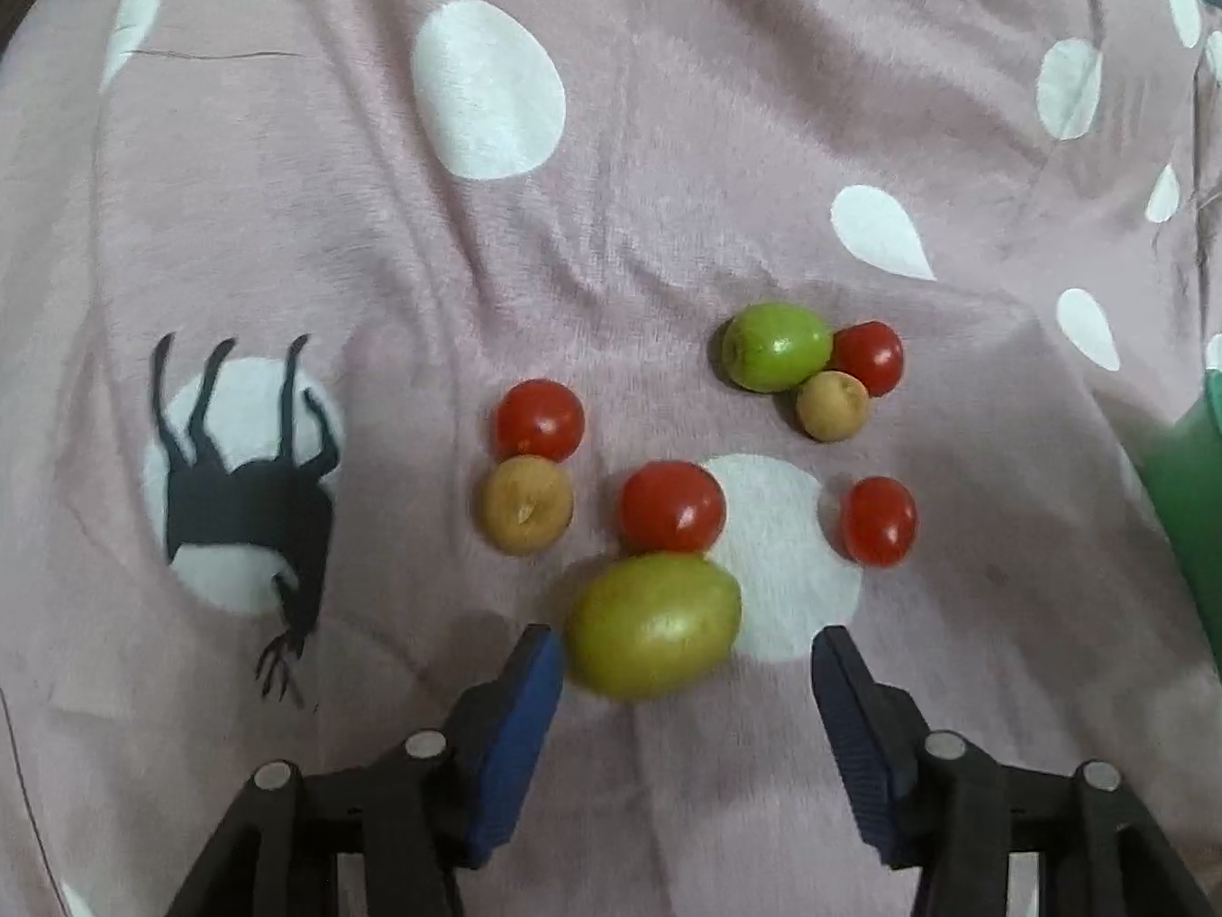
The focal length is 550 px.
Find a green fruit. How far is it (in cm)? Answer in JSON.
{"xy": [656, 618], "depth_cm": 12.4}
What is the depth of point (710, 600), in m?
0.13
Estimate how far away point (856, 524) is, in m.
0.17
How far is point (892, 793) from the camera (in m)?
0.07
